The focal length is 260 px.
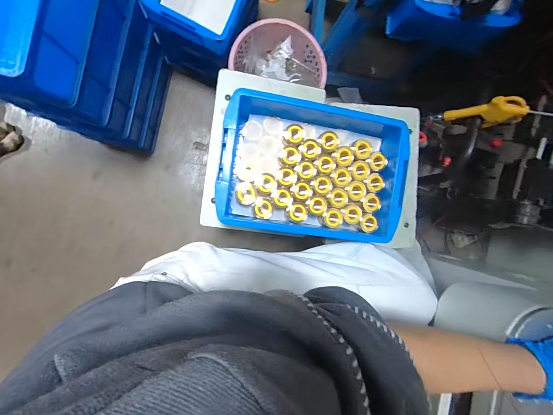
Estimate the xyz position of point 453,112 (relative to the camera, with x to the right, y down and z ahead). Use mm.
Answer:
(407, -217, 603)

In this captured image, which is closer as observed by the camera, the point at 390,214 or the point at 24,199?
the point at 390,214

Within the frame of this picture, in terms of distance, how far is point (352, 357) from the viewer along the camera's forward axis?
0.145 metres

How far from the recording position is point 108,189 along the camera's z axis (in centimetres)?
93.5

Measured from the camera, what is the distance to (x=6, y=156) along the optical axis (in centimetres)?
87.4

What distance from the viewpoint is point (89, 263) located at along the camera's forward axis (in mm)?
895

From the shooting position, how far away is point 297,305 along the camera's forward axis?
163 mm

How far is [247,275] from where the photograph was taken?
42.0cm

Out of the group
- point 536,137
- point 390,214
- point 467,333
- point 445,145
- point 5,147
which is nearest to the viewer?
point 467,333

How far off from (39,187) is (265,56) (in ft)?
3.036

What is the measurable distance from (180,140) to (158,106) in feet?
0.432

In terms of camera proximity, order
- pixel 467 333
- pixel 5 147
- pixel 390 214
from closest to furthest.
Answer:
pixel 467 333 < pixel 390 214 < pixel 5 147

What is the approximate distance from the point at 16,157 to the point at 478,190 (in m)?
1.474

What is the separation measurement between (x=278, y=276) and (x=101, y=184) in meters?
0.853

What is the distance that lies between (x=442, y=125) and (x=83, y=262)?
123.8 cm

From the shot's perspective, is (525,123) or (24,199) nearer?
(525,123)

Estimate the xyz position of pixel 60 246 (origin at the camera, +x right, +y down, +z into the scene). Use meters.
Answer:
(-0.776, 0.140, 0.909)

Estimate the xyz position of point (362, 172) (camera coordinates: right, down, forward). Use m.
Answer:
(0.177, -0.071, 0.538)

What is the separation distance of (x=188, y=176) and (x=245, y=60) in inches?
17.14

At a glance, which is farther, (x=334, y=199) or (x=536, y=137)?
(x=536, y=137)

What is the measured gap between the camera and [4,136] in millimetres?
845

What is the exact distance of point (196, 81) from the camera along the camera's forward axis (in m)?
0.981

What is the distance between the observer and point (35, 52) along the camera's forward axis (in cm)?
37.7
